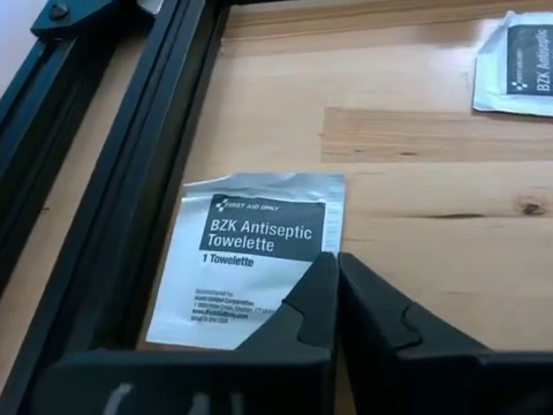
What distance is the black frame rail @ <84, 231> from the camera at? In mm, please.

103 millimeters

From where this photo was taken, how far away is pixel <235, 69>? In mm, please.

138 millimeters

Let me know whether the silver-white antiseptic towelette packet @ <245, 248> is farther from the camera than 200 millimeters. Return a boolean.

False

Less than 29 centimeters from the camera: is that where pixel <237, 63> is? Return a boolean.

True

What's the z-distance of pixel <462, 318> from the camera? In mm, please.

83 millimeters

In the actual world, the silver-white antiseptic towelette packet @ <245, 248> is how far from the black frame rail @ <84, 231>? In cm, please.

4 centimeters

